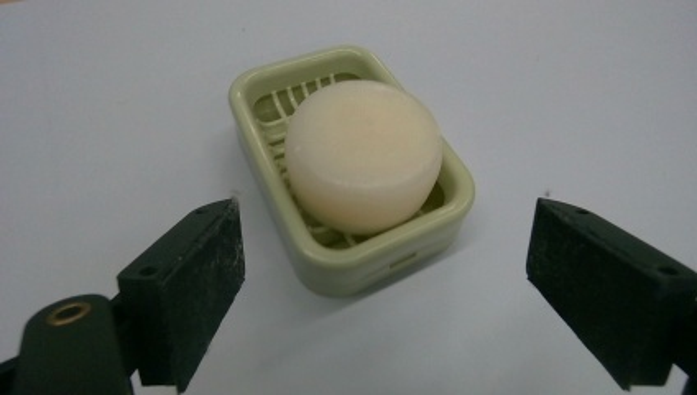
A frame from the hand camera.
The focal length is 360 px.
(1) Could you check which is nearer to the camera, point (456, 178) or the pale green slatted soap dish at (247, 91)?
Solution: Point (456, 178)
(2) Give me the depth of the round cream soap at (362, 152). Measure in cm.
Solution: 14.3cm
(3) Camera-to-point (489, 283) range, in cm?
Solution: 16.6cm
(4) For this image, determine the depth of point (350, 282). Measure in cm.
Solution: 14.9cm
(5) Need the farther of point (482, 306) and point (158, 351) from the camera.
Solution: Point (482, 306)
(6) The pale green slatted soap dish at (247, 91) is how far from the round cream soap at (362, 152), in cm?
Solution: 7.9cm
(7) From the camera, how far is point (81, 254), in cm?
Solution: 16.5cm
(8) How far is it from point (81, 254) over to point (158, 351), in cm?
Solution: 13.2cm
